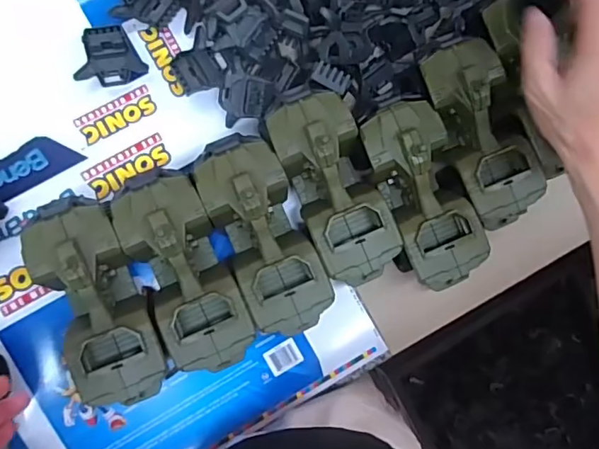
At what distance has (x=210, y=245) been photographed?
51.4 centimetres

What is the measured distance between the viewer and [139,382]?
45.2 cm

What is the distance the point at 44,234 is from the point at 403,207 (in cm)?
33.6

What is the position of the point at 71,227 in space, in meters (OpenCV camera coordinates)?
(-0.197, 0.003, 0.444)

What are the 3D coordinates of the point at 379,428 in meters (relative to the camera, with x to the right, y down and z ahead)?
(0.068, 0.175, 0.442)

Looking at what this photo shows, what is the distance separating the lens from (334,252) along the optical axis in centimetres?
47.4

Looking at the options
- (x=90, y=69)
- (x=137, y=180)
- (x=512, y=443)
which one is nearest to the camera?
(x=137, y=180)

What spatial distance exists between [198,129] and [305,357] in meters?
0.260

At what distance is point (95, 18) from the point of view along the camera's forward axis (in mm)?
514

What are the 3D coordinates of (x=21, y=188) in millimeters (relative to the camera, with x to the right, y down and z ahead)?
(-273, -35, 505)

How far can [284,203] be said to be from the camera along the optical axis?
0.524 metres

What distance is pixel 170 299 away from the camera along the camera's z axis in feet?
1.544

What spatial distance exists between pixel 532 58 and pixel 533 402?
0.907 metres

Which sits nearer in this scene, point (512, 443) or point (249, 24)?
point (249, 24)

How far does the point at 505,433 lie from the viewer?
1.058 m

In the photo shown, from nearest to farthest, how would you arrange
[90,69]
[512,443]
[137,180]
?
[137,180] → [90,69] → [512,443]

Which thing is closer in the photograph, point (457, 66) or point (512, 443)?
point (457, 66)

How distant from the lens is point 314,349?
53.2 cm

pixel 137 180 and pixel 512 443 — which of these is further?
pixel 512 443

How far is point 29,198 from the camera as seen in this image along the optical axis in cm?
50.6

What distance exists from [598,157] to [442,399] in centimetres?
77.9

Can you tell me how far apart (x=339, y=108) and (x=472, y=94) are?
12.5 centimetres

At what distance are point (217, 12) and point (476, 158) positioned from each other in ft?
0.933
